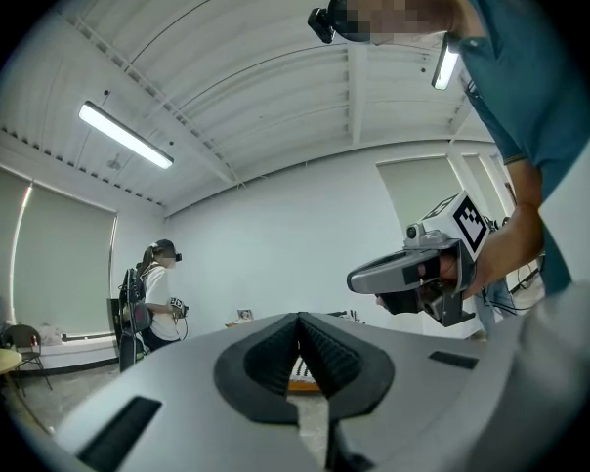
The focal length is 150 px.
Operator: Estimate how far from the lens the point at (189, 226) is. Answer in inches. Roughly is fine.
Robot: 95
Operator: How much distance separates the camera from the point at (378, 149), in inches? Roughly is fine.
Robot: 72
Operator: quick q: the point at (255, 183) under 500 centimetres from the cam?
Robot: yep
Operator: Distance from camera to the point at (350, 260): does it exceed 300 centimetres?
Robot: nope
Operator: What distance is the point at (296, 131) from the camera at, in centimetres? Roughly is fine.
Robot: 163
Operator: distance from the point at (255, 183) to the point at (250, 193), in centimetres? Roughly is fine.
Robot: 19
